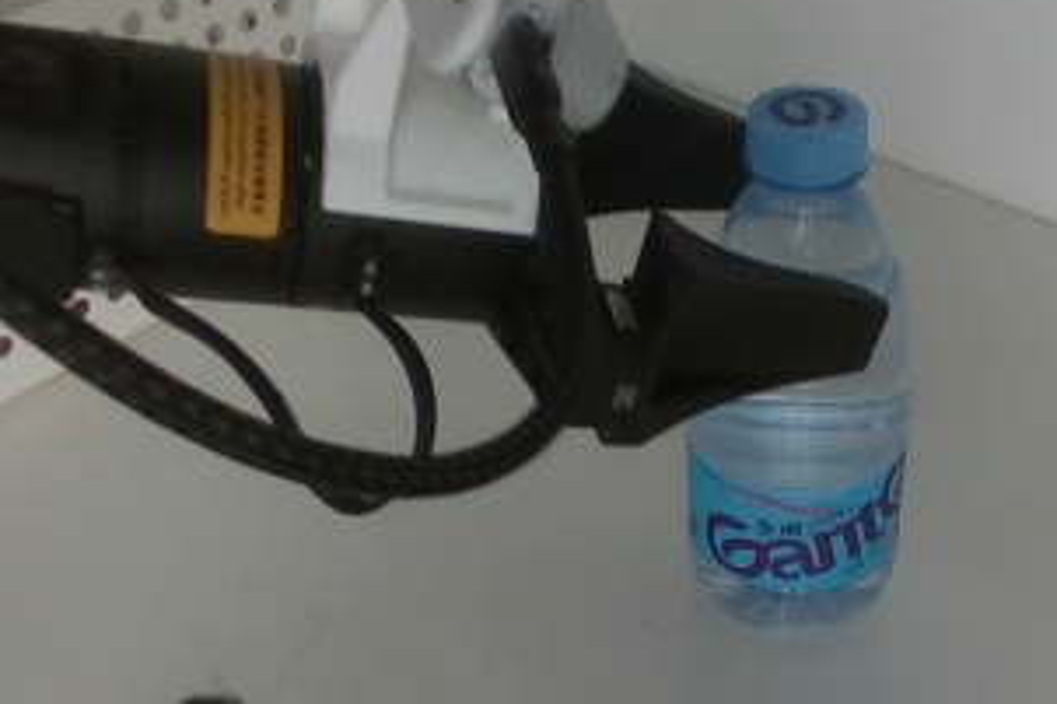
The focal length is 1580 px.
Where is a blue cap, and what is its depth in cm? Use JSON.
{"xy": [803, 120], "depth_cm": 40.5}
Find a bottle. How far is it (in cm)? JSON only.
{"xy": [796, 453], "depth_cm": 44.5}
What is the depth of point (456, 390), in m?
0.59
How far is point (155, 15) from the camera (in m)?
0.55
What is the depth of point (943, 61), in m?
0.67
